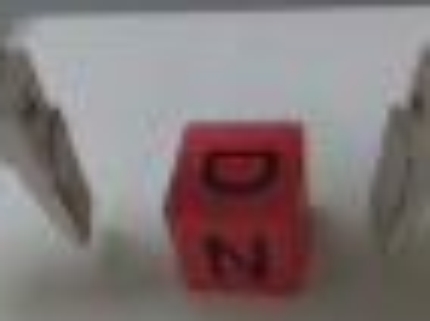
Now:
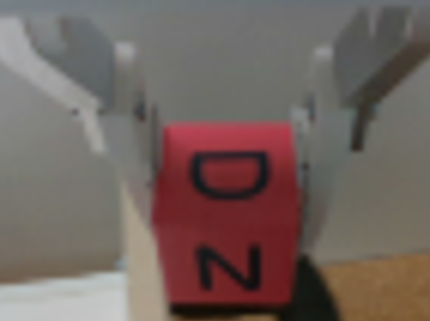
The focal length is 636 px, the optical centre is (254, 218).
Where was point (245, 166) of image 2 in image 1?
moved
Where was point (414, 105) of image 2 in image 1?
out of view
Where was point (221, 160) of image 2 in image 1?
moved
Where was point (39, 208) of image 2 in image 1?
out of view
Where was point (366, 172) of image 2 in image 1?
out of view
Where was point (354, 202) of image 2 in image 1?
out of view
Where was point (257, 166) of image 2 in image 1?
moved
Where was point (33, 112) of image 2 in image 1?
out of view
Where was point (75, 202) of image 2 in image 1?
out of view
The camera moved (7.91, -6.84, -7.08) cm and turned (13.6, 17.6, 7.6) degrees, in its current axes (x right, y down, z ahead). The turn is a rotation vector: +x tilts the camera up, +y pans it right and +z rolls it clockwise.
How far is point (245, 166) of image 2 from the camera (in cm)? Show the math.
In image 1: it moved, so can't triangulate
Estimated depth ≈ 18.1 cm
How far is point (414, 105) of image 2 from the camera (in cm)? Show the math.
In image 1: out of view, so can't triangulate
Estimated depth ≈ 48.0 cm
